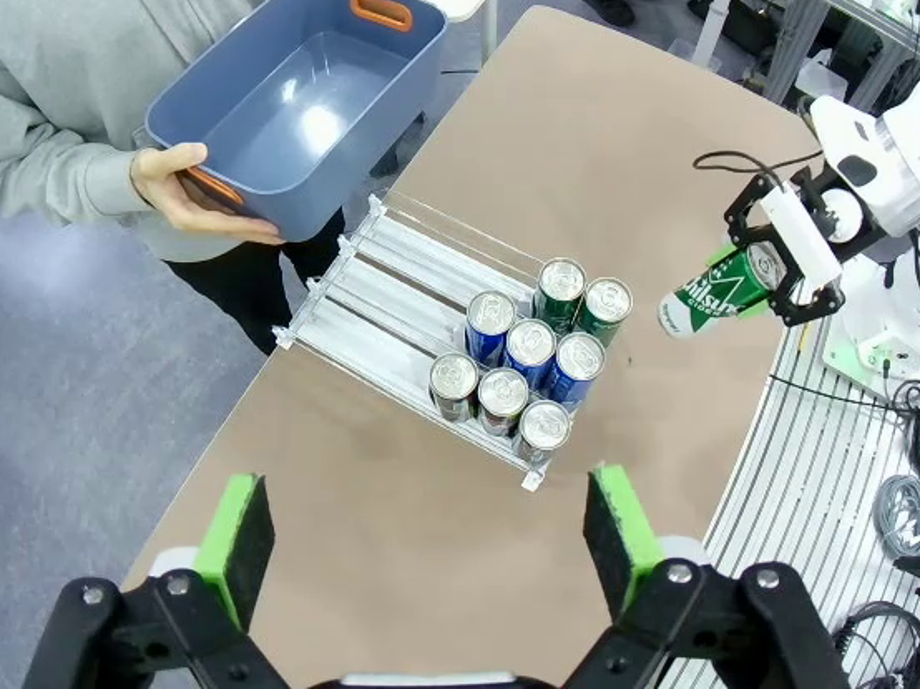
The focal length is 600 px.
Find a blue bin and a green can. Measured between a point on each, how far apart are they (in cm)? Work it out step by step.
Blue bin: at (318, 82), depth ≈ 65.4 cm
Green can: at (562, 283), depth ≈ 63.0 cm
Offset across the image ≈ 35.7 cm
Depth offset = 65.4 - 63.0 = 2.4 cm
Straight-line distance = sqrt(offset across the image^2 + depth offset^2) = sqrt(35.7^2 + 2.4^2) = 35.8 cm
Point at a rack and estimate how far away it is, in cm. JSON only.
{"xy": [387, 307], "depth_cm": 77.8}
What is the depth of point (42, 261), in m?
1.914
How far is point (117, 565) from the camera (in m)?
1.465
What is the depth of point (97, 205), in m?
0.539
